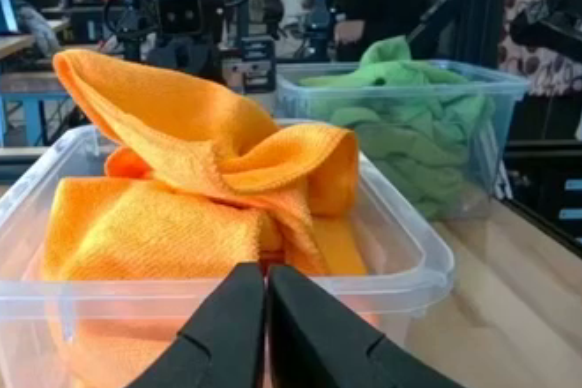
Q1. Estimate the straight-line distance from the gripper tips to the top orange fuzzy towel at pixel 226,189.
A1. 11.9 centimeters

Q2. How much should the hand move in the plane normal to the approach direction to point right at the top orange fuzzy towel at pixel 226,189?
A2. 0.7 centimeters to the left, then 2.1 centimeters down

